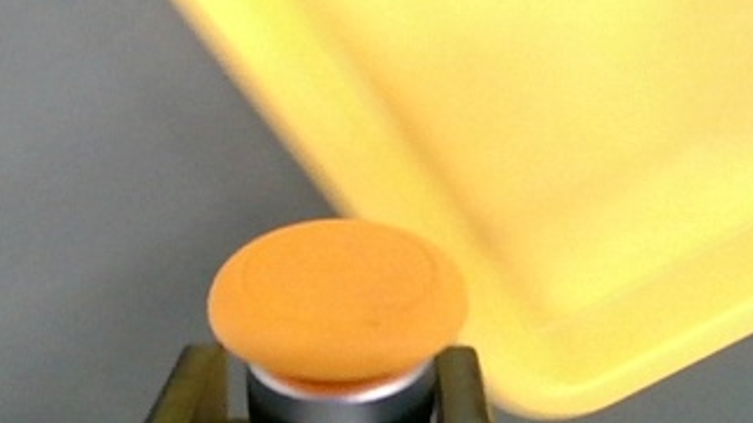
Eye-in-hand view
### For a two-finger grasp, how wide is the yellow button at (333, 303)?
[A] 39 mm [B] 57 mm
A

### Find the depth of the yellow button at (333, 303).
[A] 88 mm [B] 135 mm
B

